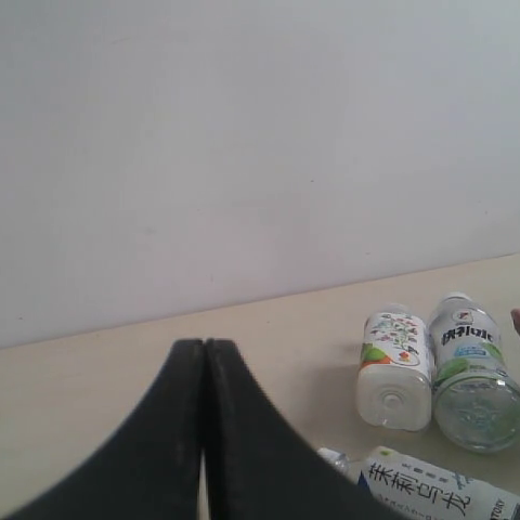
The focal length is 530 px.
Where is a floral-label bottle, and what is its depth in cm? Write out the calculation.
Location: (394, 362)
Edge pixels: (360, 366), (434, 370)
Size in the image = √((434 - 360)² + (370 - 366)²) = 74 px
Physical size ≈ 6.3 cm
Depth = focal length × physical size / size in the image = 530 × 6.3 / 74 = 45.1 cm
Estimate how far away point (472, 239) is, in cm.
85.6
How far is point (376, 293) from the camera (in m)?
0.776
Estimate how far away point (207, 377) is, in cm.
9.8
